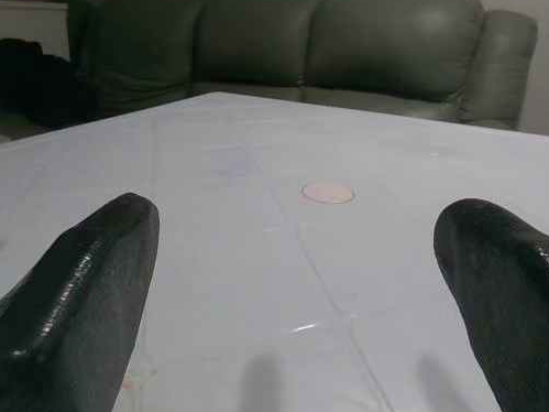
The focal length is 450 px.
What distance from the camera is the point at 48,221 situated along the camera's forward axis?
13.08 inches

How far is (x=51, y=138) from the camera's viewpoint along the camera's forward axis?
1.781ft

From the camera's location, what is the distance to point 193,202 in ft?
1.251

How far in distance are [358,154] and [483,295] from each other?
460mm

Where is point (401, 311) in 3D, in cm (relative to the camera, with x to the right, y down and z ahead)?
(7.1, 5.9, 25.3)

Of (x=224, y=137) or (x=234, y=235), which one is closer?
(x=234, y=235)

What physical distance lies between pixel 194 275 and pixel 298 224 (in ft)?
0.345

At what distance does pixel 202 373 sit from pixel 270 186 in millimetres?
241

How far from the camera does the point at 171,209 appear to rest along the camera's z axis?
14.36 inches

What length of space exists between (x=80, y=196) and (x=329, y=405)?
0.926ft

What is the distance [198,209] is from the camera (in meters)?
0.367

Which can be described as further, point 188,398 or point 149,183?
point 149,183

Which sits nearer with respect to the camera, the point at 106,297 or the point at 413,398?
the point at 106,297

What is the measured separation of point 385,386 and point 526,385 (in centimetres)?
14.0

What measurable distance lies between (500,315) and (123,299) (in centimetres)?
6.6

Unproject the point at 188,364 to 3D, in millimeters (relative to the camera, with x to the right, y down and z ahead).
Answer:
(-40, 73, 208)

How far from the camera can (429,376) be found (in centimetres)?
20.9

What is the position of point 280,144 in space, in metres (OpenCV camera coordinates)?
(0.007, -0.076, 0.560)

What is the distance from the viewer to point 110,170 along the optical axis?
0.444m

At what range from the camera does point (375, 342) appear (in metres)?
0.228

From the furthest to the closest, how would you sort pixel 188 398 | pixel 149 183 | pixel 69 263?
pixel 149 183, pixel 188 398, pixel 69 263

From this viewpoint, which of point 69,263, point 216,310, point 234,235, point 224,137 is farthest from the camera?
point 224,137

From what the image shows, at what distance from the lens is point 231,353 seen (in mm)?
216
